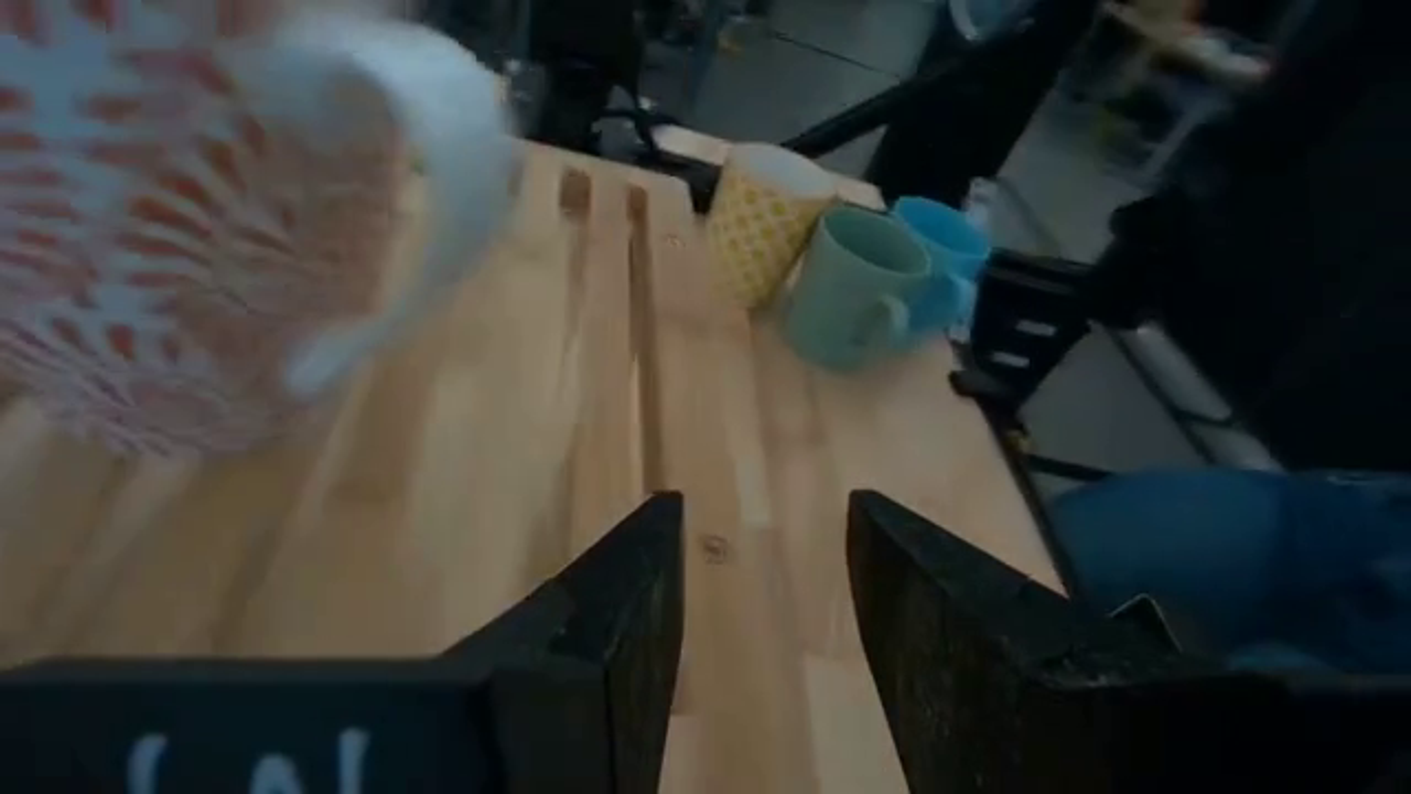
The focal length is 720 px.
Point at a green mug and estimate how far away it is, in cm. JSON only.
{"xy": [865, 272], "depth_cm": 48.1}
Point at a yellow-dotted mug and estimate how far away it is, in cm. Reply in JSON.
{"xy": [777, 188], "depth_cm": 49.8}
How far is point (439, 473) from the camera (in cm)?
16.6
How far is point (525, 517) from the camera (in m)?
0.165
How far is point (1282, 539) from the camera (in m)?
0.739
